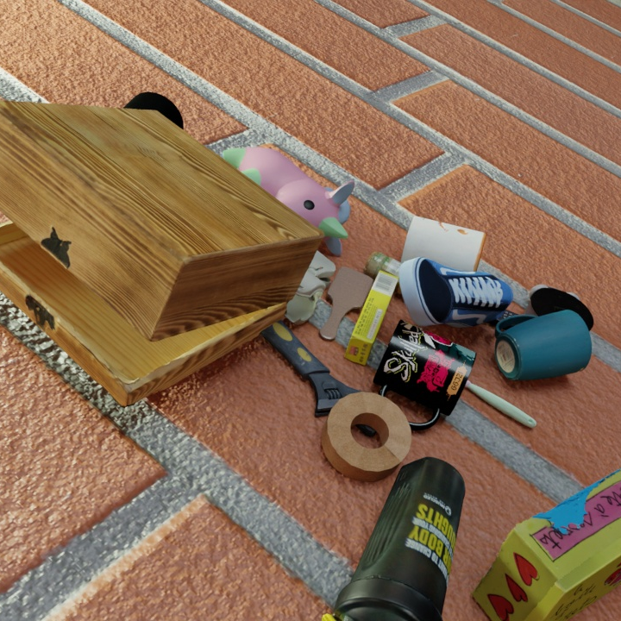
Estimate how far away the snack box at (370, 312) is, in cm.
101.0
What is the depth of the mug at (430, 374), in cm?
92.6
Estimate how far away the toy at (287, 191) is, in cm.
110.8
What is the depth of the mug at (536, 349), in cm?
103.6
